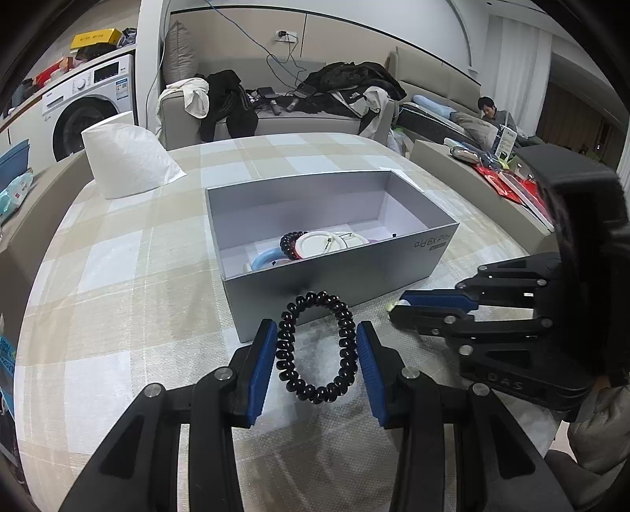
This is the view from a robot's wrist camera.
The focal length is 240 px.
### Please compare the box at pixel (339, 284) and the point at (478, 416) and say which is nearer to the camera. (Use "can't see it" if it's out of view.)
That would be the point at (478, 416).

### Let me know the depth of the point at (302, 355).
Looks like 5.9 in.

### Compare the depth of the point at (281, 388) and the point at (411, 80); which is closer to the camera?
The point at (281, 388) is in front.

